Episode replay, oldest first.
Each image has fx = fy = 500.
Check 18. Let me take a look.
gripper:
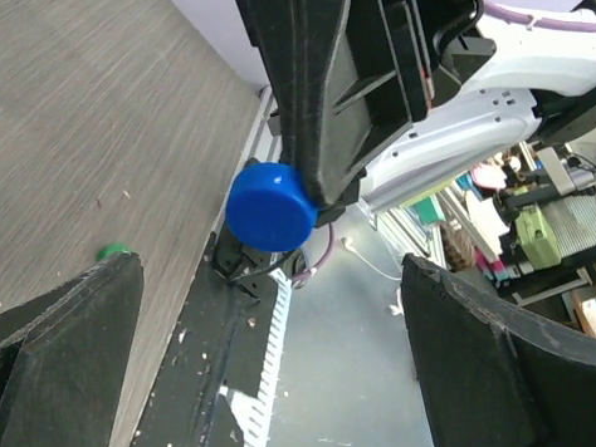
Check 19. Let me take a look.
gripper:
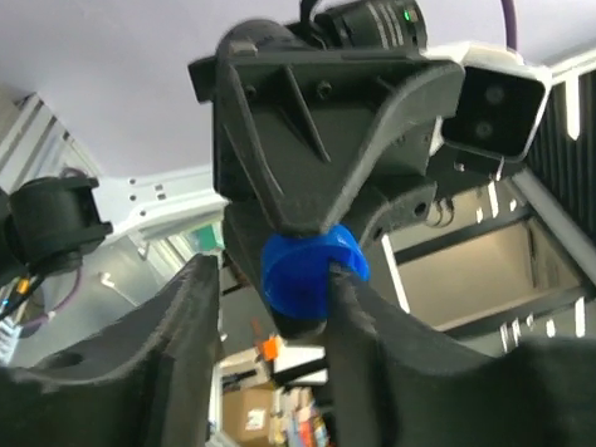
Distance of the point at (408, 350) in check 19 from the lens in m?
The point at (408, 350) in check 19 lies at roughly 0.077 metres from the camera.
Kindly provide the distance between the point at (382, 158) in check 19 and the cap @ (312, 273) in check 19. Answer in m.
The 3D distance between the point at (382, 158) in check 19 and the cap @ (312, 273) in check 19 comes to 0.107 metres.
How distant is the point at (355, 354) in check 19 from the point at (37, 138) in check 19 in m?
Measured in 3D, the distance from the point at (37, 138) in check 19 to the point at (355, 354) in check 19 is 0.705 metres.
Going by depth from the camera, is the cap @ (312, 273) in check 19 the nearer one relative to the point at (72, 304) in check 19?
yep
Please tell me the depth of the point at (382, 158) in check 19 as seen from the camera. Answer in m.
The depth of the point at (382, 158) in check 19 is 0.229 metres.
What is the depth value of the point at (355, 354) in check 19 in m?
The point at (355, 354) in check 19 is at a depth of 0.091 metres.
